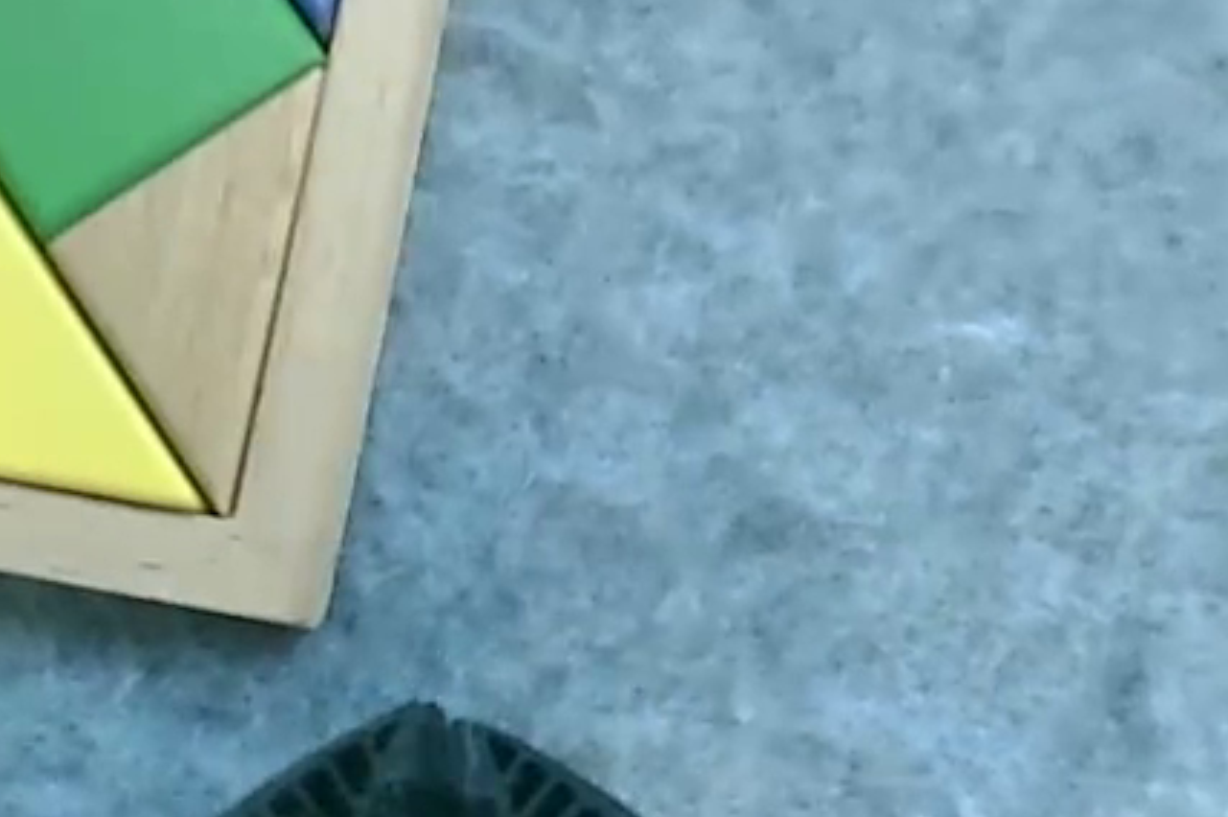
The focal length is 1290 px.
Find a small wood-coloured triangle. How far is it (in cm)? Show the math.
Pixel: (194, 286)
Edges: (53, 245), (275, 292)
Size in pixels = sqrt((275 - 53)^2 + (292 - 245)^2) = 227 px
Physical size ≈ 2.3 cm
Depth = focal length * physical size / size in pixels = 1290 * 2.3 / 227 = 13.1 cm
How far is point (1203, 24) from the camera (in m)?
0.141
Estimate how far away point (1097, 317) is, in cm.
13.7
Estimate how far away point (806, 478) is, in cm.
13.7
